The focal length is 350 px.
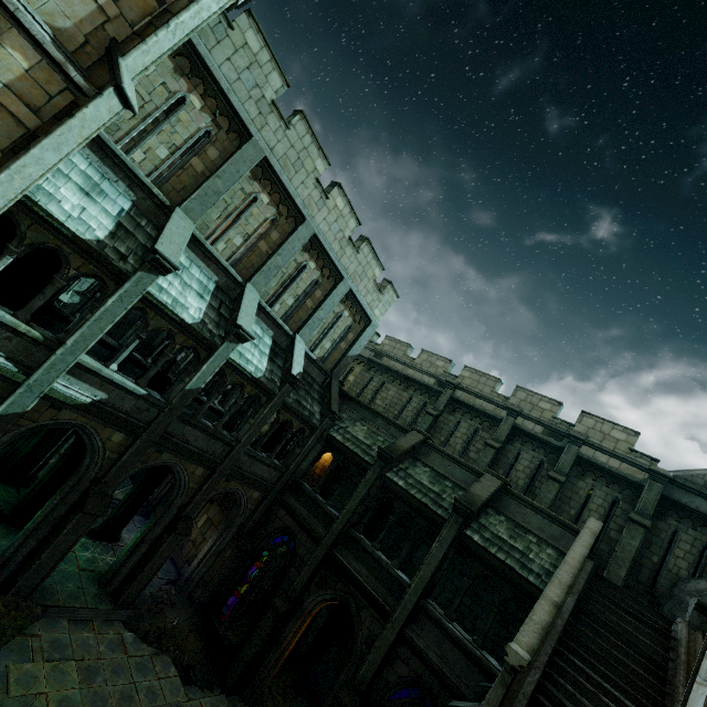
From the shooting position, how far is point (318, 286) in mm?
15289

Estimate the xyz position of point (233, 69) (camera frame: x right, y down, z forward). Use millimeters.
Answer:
(-3489, -8279, 10289)

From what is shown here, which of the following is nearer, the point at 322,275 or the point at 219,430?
the point at 219,430

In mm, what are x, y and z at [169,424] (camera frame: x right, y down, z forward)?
(-5715, 2214, 10984)

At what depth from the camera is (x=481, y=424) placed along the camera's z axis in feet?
59.1

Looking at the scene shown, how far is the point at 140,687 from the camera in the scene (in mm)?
9922

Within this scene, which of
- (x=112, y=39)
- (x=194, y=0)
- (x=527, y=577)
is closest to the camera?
(x=112, y=39)

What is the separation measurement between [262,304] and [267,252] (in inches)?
76.1

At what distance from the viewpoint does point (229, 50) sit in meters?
10.1

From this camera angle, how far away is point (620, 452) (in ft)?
48.1

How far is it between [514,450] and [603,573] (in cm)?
542

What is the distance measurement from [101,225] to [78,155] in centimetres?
176

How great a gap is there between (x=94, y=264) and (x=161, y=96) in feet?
16.3

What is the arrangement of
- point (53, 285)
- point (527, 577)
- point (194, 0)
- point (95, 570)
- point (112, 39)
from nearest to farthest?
1. point (112, 39)
2. point (194, 0)
3. point (53, 285)
4. point (527, 577)
5. point (95, 570)

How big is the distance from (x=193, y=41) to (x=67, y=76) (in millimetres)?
4670

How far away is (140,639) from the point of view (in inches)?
444

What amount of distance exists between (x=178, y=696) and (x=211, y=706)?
3.80ft

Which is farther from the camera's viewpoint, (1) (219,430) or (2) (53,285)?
(1) (219,430)

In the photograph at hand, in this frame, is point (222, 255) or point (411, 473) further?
point (411, 473)

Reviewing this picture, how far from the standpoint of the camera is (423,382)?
2064 centimetres

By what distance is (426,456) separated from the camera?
1507 cm

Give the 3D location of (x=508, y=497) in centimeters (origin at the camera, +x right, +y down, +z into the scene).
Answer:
(566, 526, 1289)

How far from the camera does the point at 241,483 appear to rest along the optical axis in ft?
46.2
